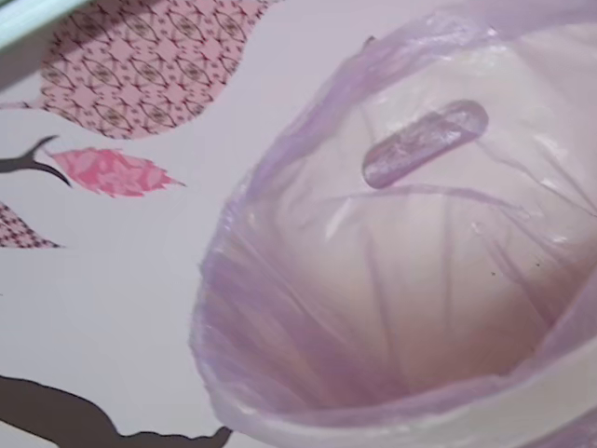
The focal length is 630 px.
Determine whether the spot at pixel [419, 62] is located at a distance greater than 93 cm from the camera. no
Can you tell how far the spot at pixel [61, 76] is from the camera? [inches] 19.7
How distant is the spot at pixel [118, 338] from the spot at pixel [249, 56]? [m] 0.252
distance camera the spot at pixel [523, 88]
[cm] 37.4
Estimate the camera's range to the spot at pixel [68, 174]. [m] 0.533
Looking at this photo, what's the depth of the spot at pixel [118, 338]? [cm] 59.7
